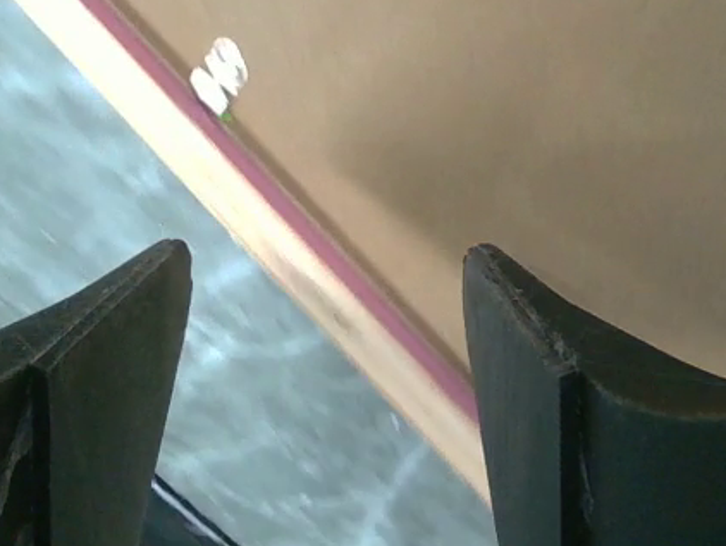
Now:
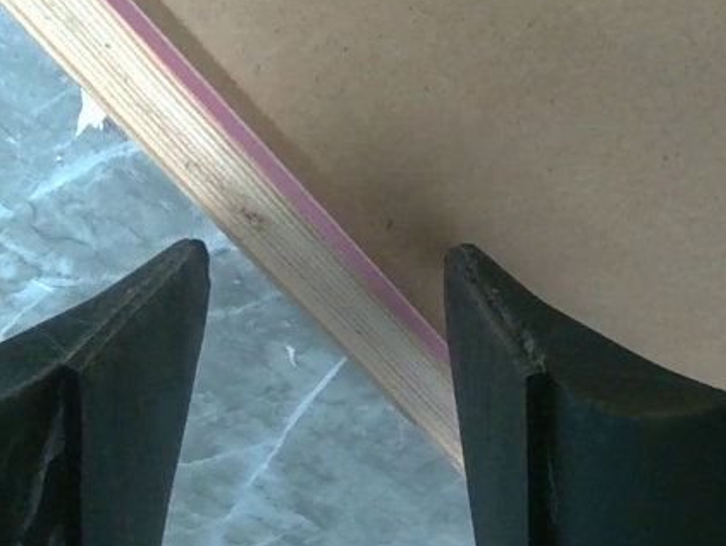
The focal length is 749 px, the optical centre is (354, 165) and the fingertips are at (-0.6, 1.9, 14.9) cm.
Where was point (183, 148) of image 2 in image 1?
[288, 272]
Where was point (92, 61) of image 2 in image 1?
[225, 203]
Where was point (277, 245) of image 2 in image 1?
[363, 340]
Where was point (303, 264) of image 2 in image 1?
[380, 359]
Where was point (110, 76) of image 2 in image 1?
[238, 214]
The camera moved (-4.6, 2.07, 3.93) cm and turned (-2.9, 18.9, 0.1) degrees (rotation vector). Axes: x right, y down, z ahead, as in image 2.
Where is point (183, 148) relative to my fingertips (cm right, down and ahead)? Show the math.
Same point in image 1: (288, 272)
Lens distortion: small
Without the rotation = (288, 272) rotated by (2.9, -18.9, -0.1) degrees = (23, 241)
Shift in x = 23 - 183 = -160 px
Pixels from centre = 23 - 354 = -331 px
Depth = (focal length × move right - pixels from centre × move ahead) / shift = (749 × (-4.6) - (-331) × 3.93) / (-160) = (-3445.4 - (-1300.83)) / (-160) = -2144.57 / (-160) = 13.4 cm
Right of the camera = (x - centre x) × depth / focal length = (183 - 354) × 13.4 / 749 = -3.1 cm
Down from the camera = (y - centre y) × depth / focal length = (148 - 165) × 13.4 / 749 = -0.3 cm
From the fingertips = (right, down, depth) - fingertips = (-3.1, -0.3, 13.4) - (-0.6, 1.9, 14.9) = (-2.5, -2.2, -1.5) cm
Is that point where the fingertips would close? no
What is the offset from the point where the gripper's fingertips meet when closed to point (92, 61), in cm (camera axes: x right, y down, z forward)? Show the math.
Same point in image 1: (225, 203)
Lens distortion: small
Without the rotation = (225, 203) rotated by (2.9, -18.9, -0.1) degrees = (-55, 168)
Shift in x = -55 - 92 = -147 px
Pixels from centre = -55 - 354 = -409 px
Depth = (focal length × move right - pixels from centre × move ahead) / shift = (749 × (-4.6) - (-409) × 3.93) / (-147) = (-3445.4 - (-1607.37)) / (-147) = -1838.03 / (-147) = 12.5 cm
Right of the camera = (x - centre x) × depth / focal length = (92 - 354) × 12.5 / 749 = -4.4 cm
Down from the camera = (y - centre y) × depth / focal length = (61 - 165) × 12.5 / 749 = -1.7 cm
From the fingertips = (right, down, depth) - fingertips = (-4.4, -1.7, 12.5) - (-0.6, 1.9, 14.9) = (-3.8, -3.6, -2.4) cm
Is that point where the fingertips would close? no
